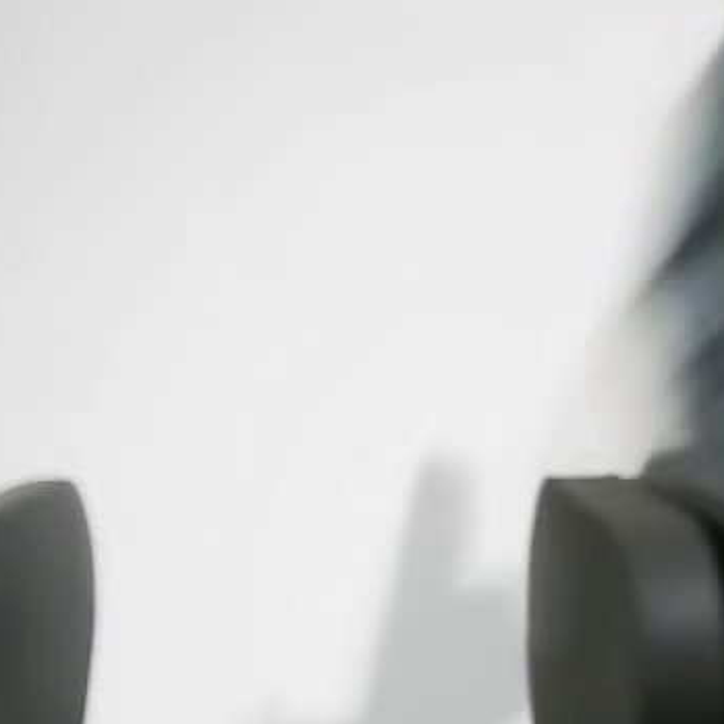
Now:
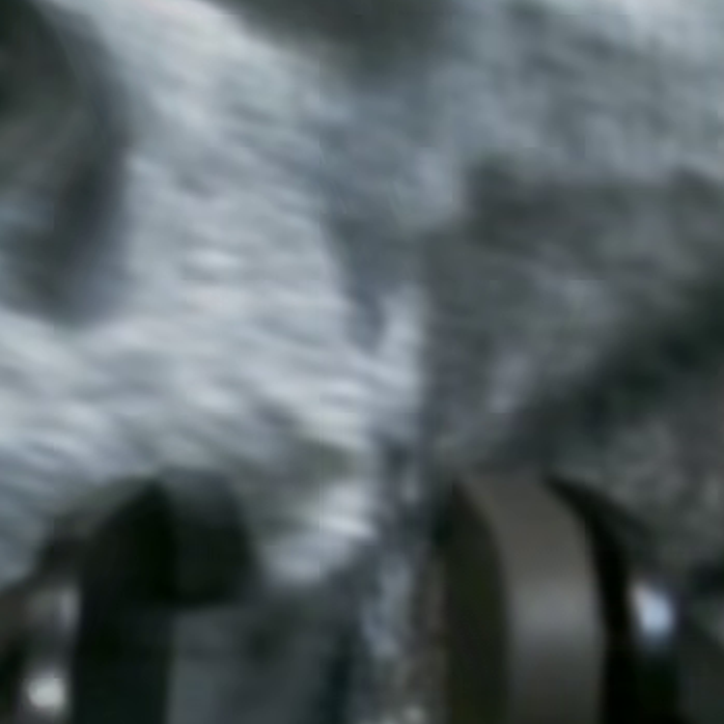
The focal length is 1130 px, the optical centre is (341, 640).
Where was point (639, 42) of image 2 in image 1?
out of view
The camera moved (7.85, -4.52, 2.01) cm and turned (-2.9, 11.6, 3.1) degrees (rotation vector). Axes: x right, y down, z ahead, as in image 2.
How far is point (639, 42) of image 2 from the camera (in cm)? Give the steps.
Same point in image 1: out of view, so can't triangulate
Depth by eye ≈ 12.7 cm
